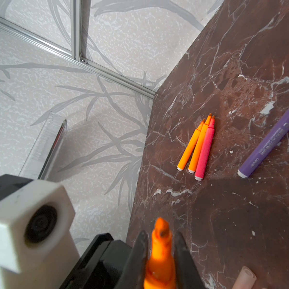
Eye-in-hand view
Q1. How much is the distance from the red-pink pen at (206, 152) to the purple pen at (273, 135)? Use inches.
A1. Close to 5.0 inches.

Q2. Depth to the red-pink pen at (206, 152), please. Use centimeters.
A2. The depth is 30.4 centimeters.

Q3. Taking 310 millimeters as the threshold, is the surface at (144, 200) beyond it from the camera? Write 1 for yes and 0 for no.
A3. 1

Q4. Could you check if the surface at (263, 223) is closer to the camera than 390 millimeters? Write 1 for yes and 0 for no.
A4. 1

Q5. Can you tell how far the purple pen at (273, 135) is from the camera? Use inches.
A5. Maybe 7.4 inches.

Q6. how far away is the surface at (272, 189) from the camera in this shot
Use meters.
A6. I'd estimate 0.182 meters.

